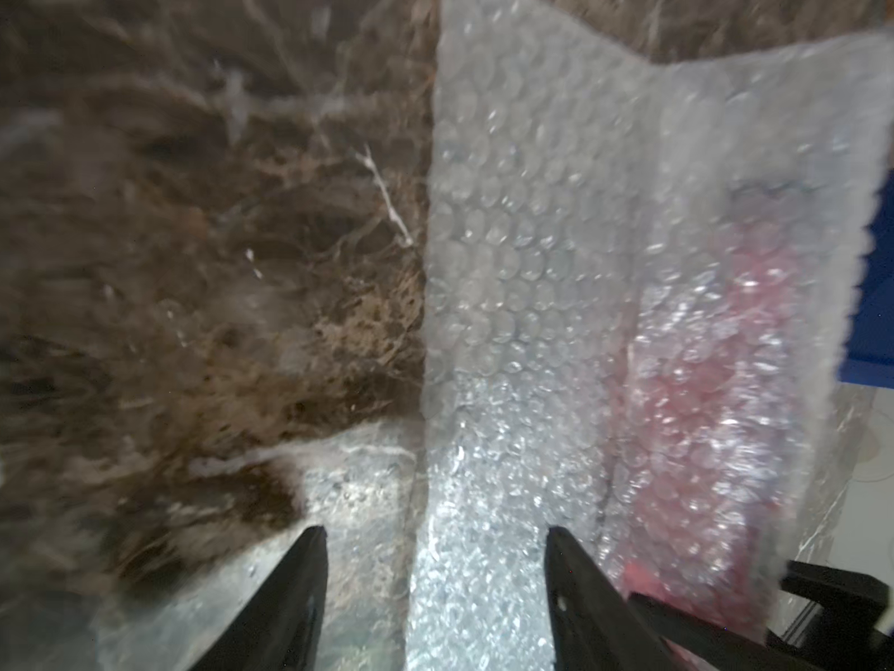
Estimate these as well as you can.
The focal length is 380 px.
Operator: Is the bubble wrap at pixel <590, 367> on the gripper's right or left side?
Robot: Right.
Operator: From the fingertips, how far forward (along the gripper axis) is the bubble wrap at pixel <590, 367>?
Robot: 7.1 centimeters.
